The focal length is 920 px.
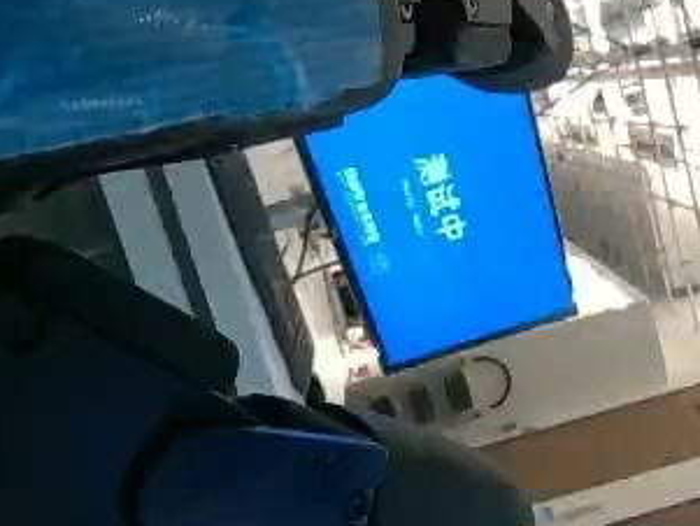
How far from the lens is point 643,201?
5222 millimetres

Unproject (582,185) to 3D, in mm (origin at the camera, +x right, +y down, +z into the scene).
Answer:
(1380, -461, 5345)

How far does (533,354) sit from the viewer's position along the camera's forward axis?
4.565 metres

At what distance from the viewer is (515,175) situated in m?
1.318

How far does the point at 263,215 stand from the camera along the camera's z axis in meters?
1.397

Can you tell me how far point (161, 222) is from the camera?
1.198m

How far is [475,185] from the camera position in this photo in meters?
1.321

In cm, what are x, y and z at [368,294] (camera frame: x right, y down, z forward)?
(2.9, 4.8, 137.8)

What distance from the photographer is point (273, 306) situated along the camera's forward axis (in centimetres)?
132.2

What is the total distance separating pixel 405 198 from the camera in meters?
1.323

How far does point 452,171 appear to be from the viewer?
4.297 ft
